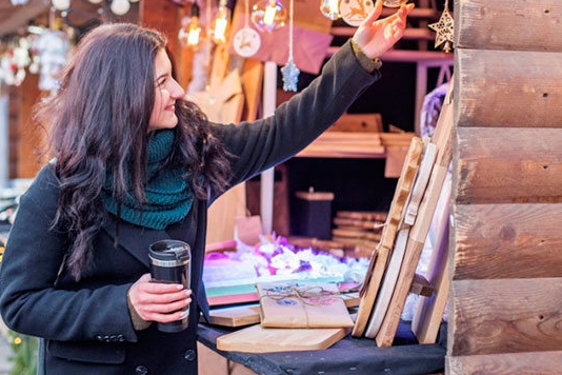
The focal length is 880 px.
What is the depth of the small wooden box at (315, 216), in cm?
521.9
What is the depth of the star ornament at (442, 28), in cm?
270.5
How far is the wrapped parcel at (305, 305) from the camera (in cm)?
274.2
